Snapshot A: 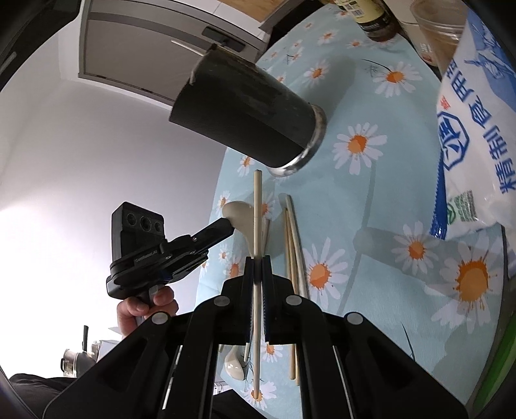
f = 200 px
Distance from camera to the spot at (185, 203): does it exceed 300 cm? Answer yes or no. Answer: No.
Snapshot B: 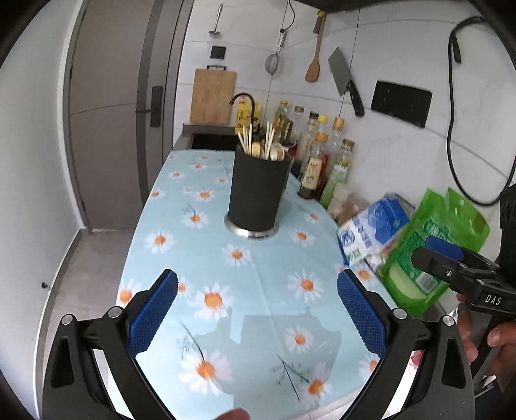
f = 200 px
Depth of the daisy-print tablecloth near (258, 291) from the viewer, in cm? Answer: 29.3 cm.
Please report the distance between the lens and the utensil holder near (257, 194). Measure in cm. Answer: 35.0 cm.
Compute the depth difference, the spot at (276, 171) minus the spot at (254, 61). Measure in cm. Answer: -65.4 cm.
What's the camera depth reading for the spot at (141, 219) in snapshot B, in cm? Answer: 37.6 cm.
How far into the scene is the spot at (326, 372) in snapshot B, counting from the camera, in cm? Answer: 18.8 cm.
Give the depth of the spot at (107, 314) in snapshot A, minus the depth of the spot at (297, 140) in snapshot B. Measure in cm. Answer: 28.6 cm.
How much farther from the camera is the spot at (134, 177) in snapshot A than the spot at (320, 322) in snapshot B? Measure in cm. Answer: 100.4 cm.
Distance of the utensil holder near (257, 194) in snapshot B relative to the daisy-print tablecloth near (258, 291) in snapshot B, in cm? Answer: 16.4 cm.
